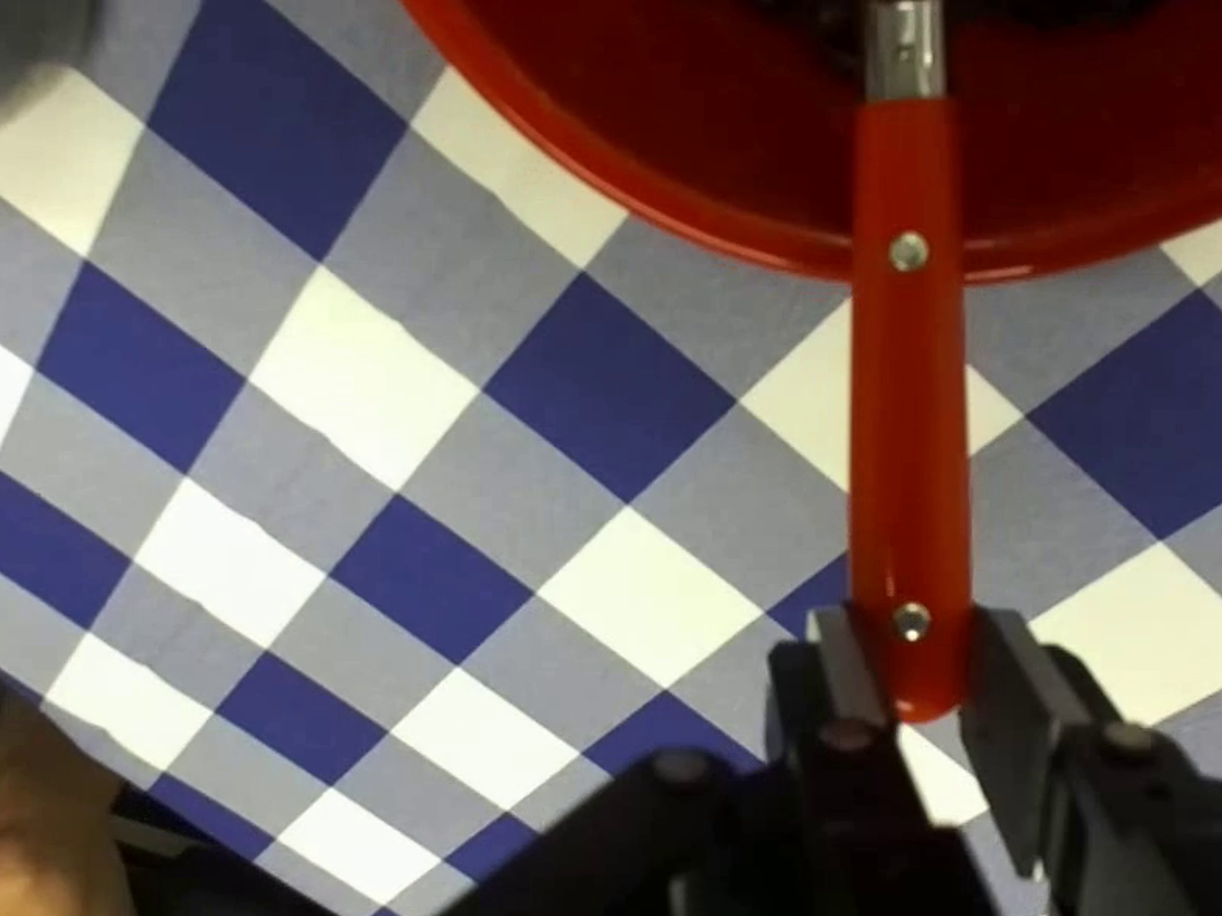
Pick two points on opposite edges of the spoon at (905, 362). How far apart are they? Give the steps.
True span ≈ 1.6 cm
Endpoints: (850, 363), (965, 361)
Apparent span = √((965 - 850)² + (363 - 361)²) = 115 px
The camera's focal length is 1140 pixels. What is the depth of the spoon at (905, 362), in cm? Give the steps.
Distance = focal length × true span / apparent span = 1140 × 1.6 / 115 = 15.9 cm
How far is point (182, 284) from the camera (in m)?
0.258
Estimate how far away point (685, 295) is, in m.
0.233
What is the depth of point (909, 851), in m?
0.101
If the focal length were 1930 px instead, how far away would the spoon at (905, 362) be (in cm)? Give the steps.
Distance = focal length × true span / apparent span = 1930 × 1.6 / 115 = 26.9 cm
